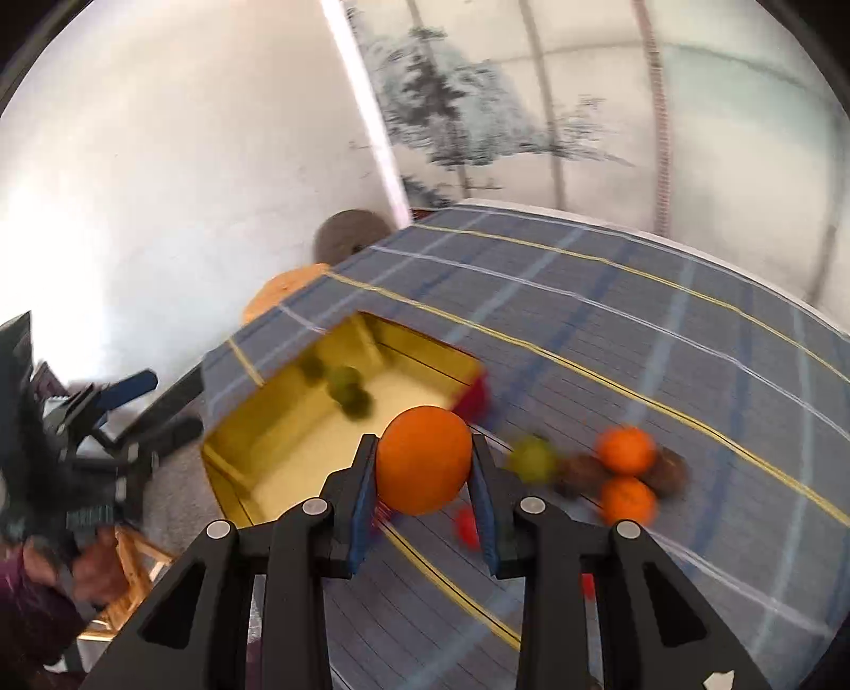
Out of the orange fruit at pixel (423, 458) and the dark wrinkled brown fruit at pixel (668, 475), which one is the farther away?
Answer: The dark wrinkled brown fruit
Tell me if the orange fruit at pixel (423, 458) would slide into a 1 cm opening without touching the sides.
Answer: No
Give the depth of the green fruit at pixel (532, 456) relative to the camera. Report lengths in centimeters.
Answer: 20.4 cm
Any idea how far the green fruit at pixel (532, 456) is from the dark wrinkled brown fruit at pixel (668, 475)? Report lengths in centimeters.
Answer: 10.3 cm
